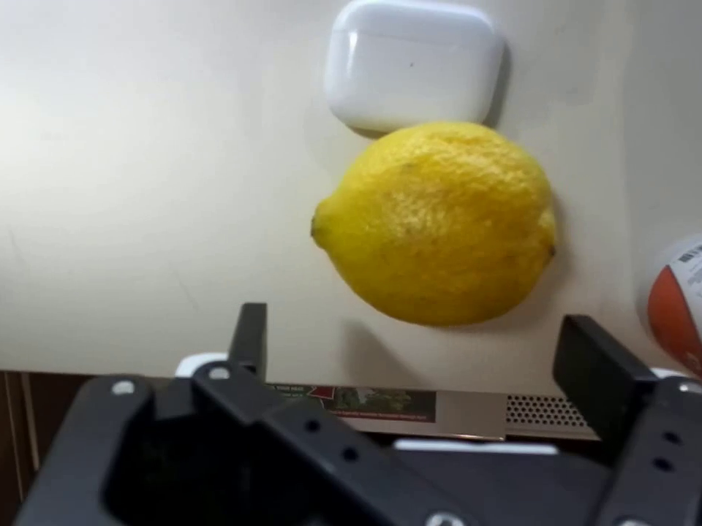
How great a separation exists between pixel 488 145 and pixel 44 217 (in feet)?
0.604

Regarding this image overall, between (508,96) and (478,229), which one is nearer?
(478,229)

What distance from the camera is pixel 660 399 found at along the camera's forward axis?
0.115 meters

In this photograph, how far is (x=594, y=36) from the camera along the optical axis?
0.641ft

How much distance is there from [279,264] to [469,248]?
91 millimetres

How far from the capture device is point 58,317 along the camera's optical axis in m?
0.233

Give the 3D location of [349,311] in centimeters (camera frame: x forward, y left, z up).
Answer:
(22.1, 0.1, -2.0)

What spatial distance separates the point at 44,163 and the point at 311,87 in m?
0.118

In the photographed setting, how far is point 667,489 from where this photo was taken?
0.080 metres

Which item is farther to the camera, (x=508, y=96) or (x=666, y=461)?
(x=508, y=96)

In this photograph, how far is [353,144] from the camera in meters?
0.209

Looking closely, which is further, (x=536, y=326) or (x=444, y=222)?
(x=536, y=326)

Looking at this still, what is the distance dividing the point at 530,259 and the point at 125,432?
0.119 meters

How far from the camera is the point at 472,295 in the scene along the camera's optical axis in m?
0.161

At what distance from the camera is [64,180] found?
0.220 meters

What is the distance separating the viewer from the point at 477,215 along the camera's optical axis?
6.02 inches

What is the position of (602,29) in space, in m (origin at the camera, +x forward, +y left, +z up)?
(0.195, -0.088, 0.082)

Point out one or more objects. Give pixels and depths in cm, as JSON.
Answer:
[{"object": "white sill", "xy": [72, 241], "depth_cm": 22.5}, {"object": "lemon", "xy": [436, 227], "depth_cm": 15.5}, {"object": "white case", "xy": [412, 70], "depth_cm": 18.7}]
